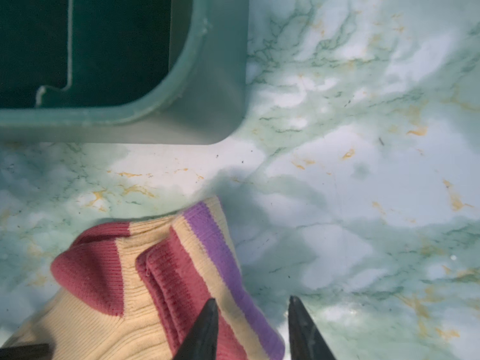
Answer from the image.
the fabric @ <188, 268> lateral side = left
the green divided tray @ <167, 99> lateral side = left
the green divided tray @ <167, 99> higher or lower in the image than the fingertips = higher
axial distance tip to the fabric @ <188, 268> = 1.0in
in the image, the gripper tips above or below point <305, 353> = above
